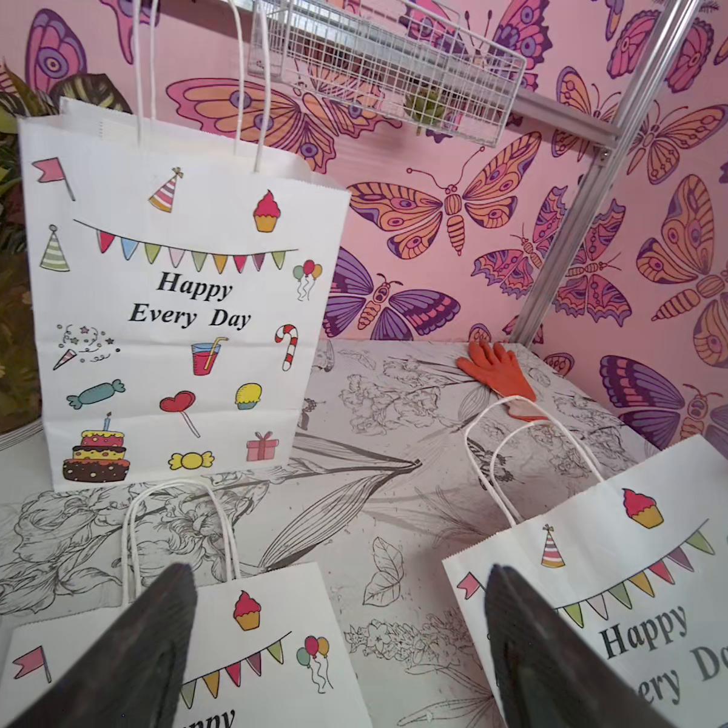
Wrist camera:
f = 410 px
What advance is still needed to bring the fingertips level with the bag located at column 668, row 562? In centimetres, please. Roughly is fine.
12
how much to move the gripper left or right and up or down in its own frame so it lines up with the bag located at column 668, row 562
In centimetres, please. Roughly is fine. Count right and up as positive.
[21, -15]
